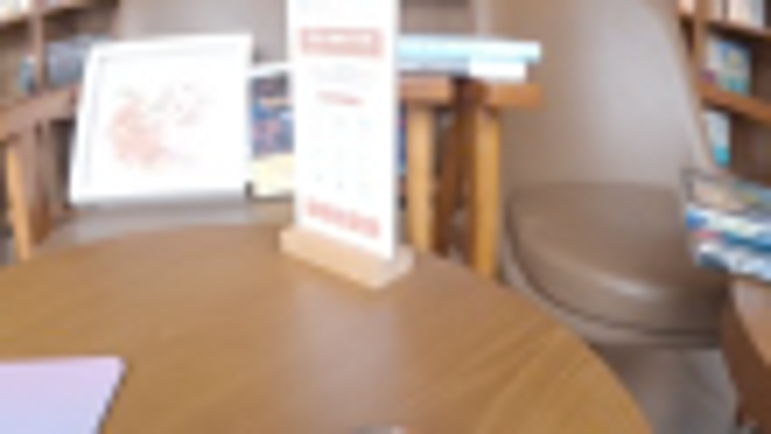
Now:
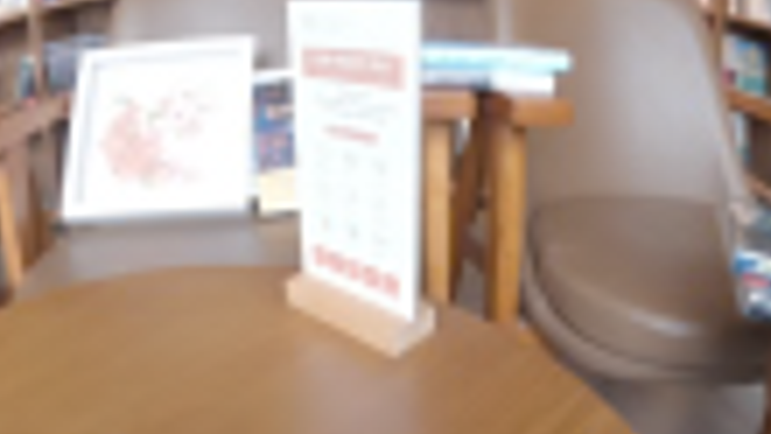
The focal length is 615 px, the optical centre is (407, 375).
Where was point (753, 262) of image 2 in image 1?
[705, 219]
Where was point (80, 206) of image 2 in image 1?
[87, 188]
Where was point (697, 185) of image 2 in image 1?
[668, 172]
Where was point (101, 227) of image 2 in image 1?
[107, 207]
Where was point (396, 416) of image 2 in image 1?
[376, 332]
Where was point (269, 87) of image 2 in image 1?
[264, 80]
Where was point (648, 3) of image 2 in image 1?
[621, 1]
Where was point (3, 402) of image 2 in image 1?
[26, 331]
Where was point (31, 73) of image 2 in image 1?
[32, 73]
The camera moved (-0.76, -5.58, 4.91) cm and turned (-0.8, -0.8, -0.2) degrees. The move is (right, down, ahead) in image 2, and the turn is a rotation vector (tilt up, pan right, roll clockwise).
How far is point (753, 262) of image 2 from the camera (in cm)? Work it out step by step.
In image 1: (705, 219)
Lens distortion: too large to triangulate
Depth: about 43.6 cm
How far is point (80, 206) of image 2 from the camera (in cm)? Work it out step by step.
In image 1: (87, 188)
Lens distortion: too large to triangulate
Depth: about 79.2 cm
